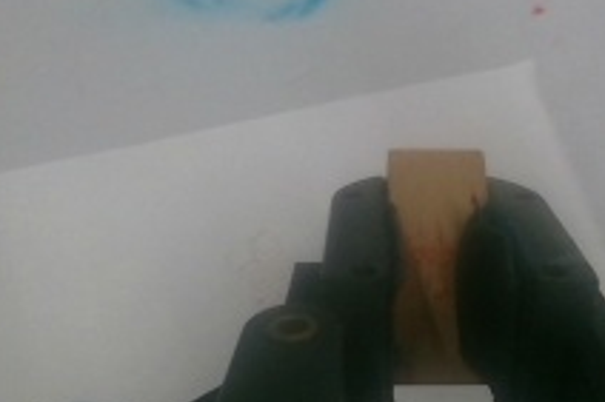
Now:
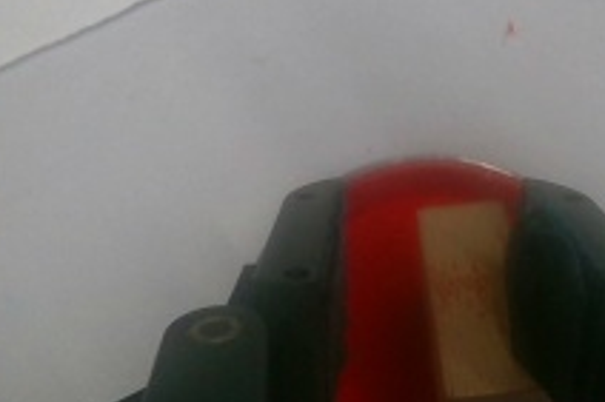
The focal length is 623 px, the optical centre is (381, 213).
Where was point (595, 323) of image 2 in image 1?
on the gripper
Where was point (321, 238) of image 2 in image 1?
on the gripper
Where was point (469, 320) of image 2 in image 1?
moved
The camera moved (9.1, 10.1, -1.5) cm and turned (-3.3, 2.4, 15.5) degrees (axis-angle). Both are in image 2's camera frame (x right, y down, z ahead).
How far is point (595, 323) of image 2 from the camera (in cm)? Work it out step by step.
Match in image 1: it moves with the camera, so can't triangulate
Depth ~ 7.5 cm
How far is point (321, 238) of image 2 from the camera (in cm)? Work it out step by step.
Match in image 1: it moves with the camera, so can't triangulate
Depth ~ 8.5 cm
